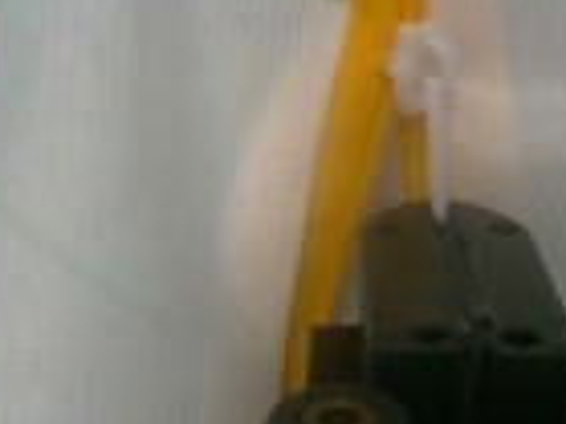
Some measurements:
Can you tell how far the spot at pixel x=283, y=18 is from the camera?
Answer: Around 12.1 cm
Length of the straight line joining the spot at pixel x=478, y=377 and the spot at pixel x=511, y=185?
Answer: Around 4.8 cm
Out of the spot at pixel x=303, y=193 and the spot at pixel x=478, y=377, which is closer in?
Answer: The spot at pixel x=478, y=377
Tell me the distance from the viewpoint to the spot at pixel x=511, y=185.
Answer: Around 11.9 cm
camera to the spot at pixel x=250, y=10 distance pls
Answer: Around 12.1 cm
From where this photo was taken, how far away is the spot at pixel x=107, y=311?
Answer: Around 10.7 cm
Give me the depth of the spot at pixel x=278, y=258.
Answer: Around 11.2 cm
